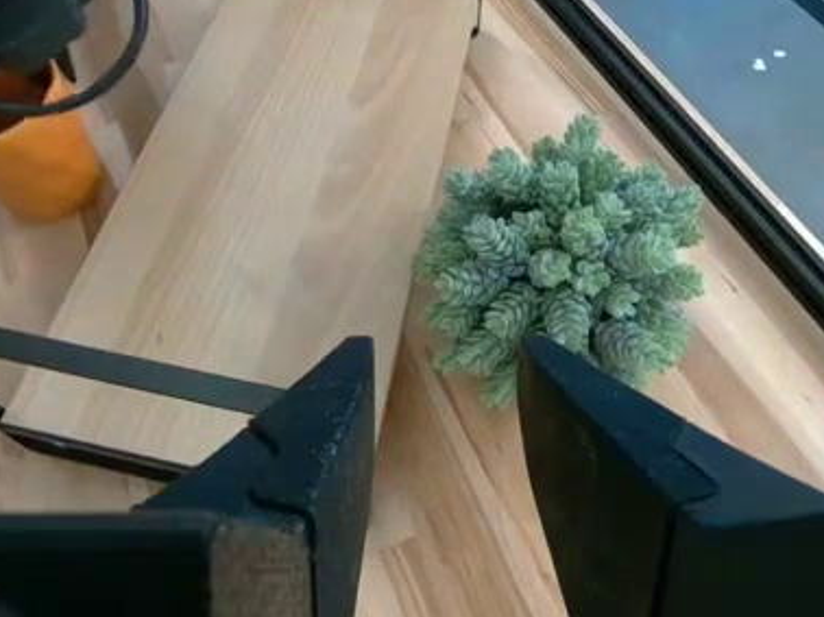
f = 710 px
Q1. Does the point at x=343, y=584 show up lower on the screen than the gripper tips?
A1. yes

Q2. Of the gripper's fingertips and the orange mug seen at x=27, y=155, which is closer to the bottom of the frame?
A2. the gripper's fingertips

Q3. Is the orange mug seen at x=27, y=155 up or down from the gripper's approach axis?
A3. down

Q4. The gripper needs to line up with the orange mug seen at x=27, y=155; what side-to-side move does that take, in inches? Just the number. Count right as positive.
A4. -9

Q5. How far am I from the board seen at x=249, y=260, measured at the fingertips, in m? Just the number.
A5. 0.32

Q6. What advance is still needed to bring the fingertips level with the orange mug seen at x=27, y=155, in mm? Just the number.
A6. 328

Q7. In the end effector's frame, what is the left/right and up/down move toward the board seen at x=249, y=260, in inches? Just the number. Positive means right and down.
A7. [-4, 4]

